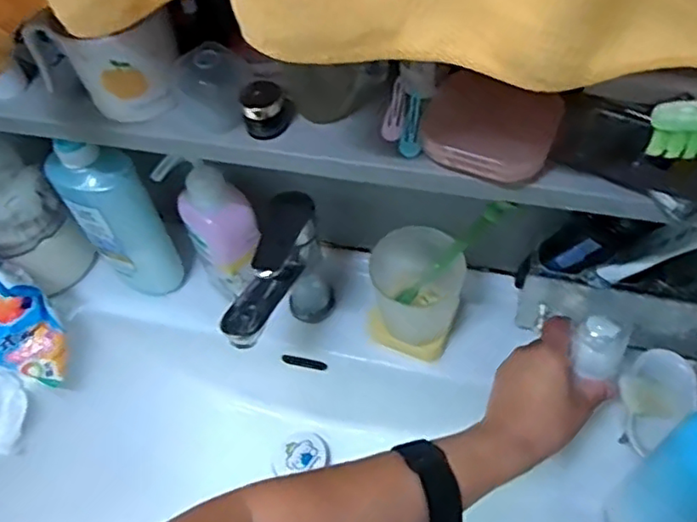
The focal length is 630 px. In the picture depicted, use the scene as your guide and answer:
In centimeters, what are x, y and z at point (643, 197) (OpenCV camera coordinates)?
(17.6, -3.8, 37.5)

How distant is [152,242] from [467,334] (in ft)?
1.14

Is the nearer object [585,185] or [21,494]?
[585,185]

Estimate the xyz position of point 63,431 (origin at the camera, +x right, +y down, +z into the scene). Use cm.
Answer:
(-31.1, 18.6, 69.4)

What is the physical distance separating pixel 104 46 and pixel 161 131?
7.1 cm

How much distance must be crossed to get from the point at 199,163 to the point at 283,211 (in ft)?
0.34

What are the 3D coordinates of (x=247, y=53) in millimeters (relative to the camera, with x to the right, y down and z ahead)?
(-71, -147, 444)

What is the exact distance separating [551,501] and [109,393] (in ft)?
1.57

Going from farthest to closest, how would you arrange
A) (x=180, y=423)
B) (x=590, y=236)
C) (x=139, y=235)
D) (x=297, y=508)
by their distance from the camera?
1. (x=180, y=423)
2. (x=139, y=235)
3. (x=590, y=236)
4. (x=297, y=508)

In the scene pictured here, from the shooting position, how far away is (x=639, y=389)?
0.58m

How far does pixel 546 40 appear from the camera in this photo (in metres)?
0.25

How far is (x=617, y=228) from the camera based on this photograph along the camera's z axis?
20.08 inches

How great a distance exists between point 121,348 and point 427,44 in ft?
1.81

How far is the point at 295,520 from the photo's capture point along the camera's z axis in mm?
369

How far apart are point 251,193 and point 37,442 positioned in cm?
35.4

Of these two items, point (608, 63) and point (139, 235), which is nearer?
point (608, 63)

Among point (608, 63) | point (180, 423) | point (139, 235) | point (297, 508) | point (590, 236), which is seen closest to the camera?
point (608, 63)

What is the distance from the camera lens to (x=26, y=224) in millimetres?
668

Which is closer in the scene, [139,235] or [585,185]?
[585,185]

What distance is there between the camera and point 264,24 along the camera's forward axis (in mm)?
266

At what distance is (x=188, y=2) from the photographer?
1.429 ft

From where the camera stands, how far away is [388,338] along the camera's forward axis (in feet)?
2.14

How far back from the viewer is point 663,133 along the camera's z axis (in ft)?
0.65
